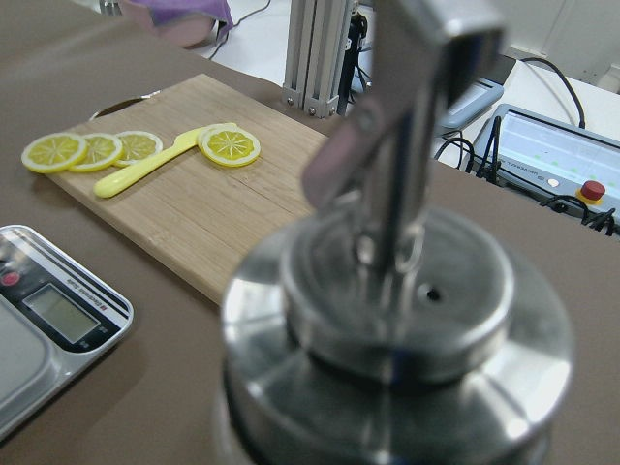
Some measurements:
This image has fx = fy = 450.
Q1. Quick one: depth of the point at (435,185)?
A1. 19.2 inches.

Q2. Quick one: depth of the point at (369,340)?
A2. 4.3 inches.

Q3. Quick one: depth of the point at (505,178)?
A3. 25.1 inches.

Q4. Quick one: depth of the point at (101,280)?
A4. 12.9 inches.

